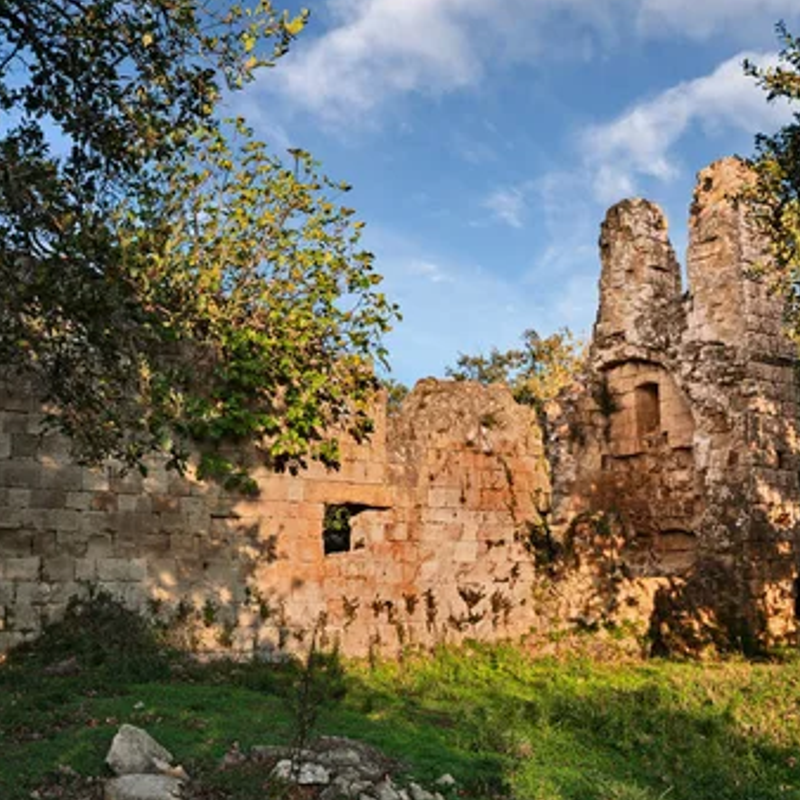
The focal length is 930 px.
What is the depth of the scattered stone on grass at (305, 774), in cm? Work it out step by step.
Edge pixels: (272, 769), (331, 777)
Actual span ≈ 39.5 cm
Apparent span = √((331 − 272)² + (777 − 769)²) = 60 px
Depth = focal length × actual span / apparent span = 930 × 39.5 / 60 = 612.2 cm
